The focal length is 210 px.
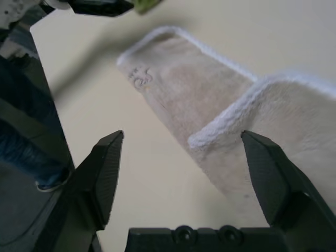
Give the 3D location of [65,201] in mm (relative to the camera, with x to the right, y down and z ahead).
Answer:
(-35, 26, 72)

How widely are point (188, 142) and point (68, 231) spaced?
0.206m

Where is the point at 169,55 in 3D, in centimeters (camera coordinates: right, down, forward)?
(0.8, -11.6, 34.4)

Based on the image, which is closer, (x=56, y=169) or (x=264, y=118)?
(x=264, y=118)

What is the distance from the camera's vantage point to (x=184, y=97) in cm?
29.6

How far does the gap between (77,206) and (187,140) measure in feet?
0.673

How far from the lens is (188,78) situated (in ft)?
1.006

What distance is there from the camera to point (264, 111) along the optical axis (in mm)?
245

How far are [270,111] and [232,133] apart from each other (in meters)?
0.052

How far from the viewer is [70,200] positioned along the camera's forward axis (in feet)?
0.235

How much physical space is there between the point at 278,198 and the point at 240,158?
0.503ft

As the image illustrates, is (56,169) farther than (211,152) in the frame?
Yes

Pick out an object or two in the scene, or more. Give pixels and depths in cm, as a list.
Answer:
- towel (183, 89): 30.2 cm

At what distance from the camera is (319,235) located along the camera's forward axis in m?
0.068

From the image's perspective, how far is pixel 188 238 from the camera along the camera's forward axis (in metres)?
0.063

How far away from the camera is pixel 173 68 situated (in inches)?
12.94

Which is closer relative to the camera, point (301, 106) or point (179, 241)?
point (179, 241)

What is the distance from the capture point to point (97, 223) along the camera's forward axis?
87mm
